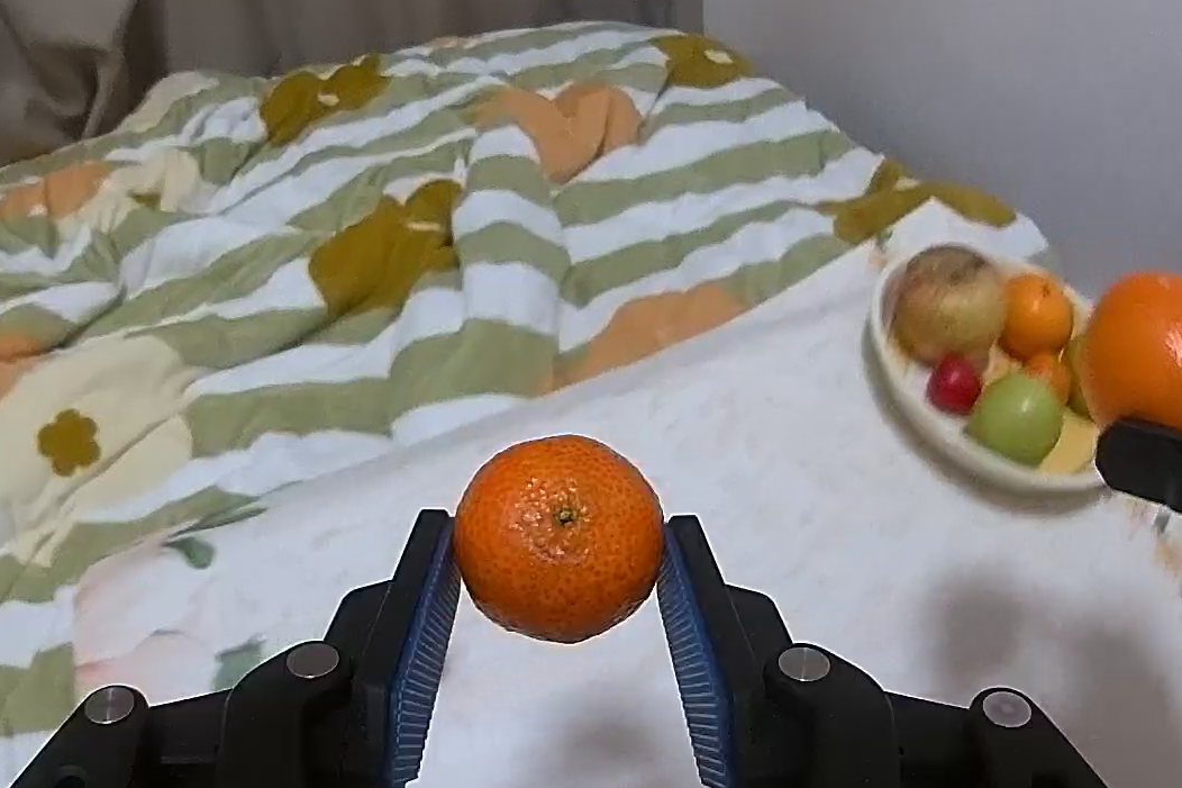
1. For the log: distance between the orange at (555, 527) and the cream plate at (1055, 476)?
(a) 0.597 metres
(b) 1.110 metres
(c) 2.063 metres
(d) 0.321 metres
d
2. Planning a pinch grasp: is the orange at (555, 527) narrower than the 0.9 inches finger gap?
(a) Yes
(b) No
b
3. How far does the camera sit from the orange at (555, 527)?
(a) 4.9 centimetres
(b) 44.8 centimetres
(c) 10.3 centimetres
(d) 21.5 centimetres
c
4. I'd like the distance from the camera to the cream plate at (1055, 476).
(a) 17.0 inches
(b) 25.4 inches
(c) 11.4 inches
c
